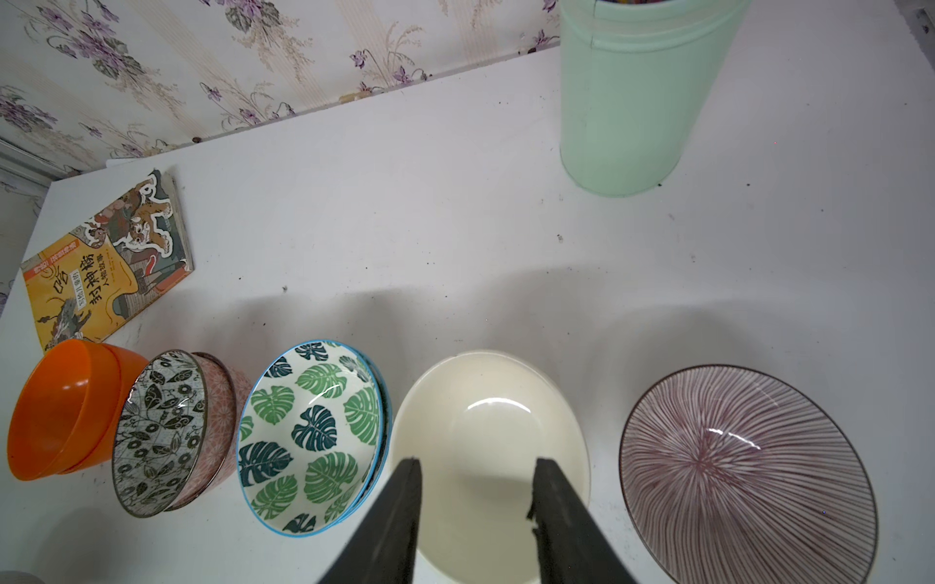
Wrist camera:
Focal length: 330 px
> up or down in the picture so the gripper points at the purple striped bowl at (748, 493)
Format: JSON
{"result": "down"}
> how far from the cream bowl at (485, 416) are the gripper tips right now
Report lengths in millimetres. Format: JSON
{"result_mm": 143}
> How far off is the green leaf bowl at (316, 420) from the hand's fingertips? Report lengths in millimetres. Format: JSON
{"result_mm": 237}
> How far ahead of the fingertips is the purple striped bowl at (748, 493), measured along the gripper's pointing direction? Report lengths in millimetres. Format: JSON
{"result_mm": 64}
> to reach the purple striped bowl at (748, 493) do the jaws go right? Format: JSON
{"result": true}
